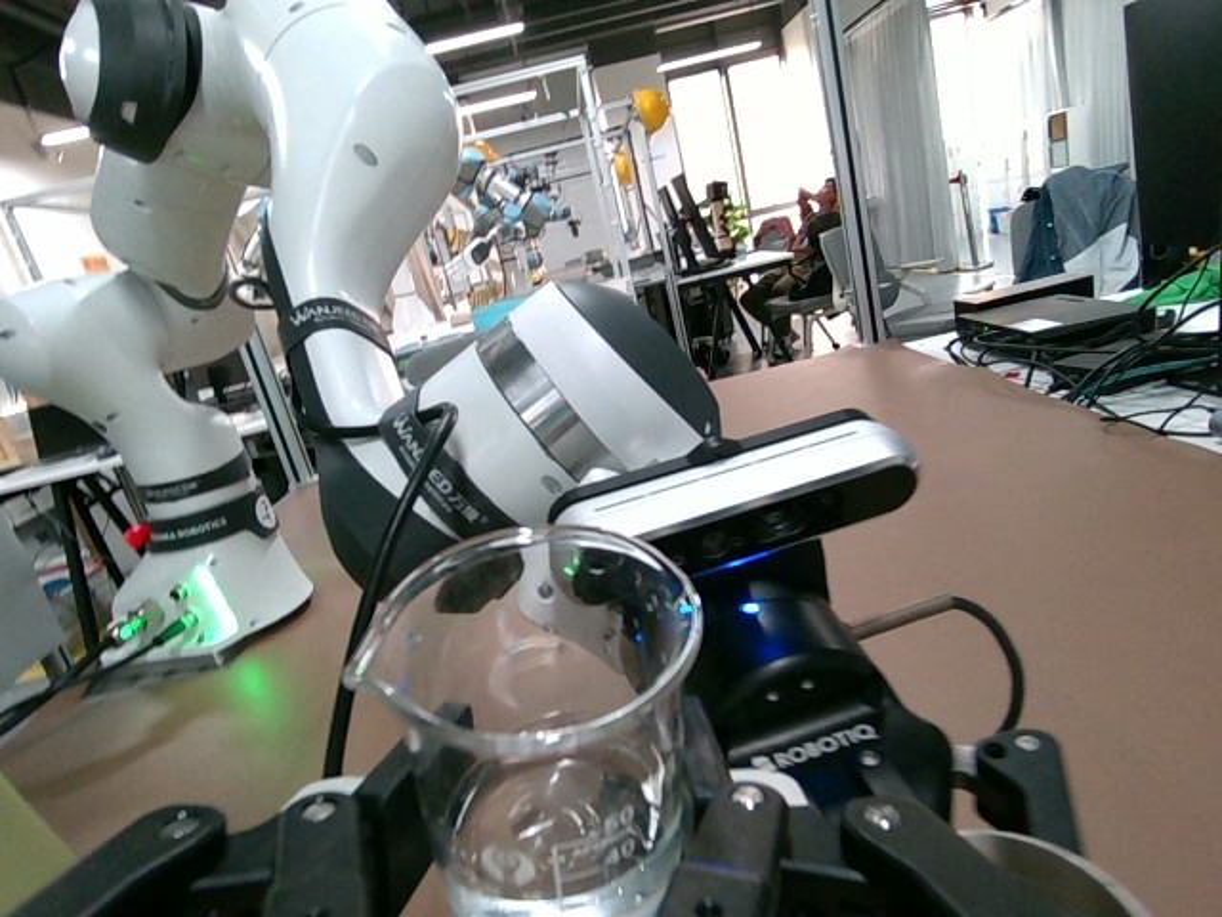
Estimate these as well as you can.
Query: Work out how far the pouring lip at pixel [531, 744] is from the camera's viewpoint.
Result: 108 mm
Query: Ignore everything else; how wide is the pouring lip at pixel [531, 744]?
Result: 56 mm
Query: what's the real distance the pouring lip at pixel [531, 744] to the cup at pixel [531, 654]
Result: 38 mm
